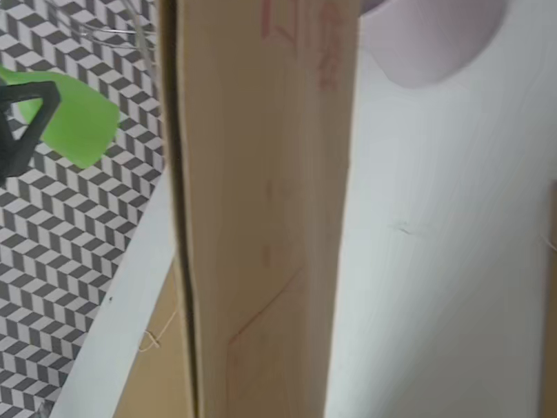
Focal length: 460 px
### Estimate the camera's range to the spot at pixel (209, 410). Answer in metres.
0.079 m

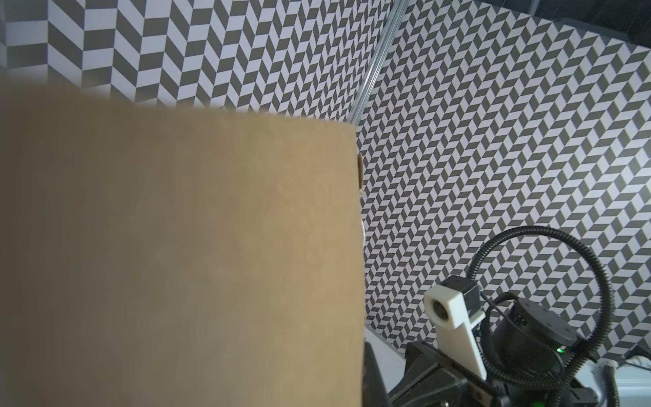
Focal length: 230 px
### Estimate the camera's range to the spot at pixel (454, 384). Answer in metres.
0.206 m

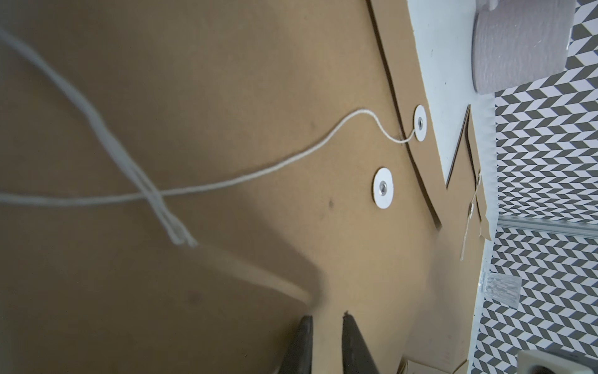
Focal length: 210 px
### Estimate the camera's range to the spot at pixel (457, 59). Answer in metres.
0.228 m

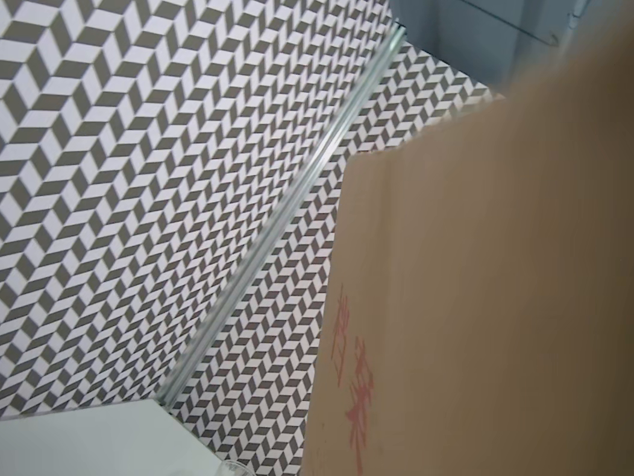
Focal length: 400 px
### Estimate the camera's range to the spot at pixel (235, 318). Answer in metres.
0.911 m

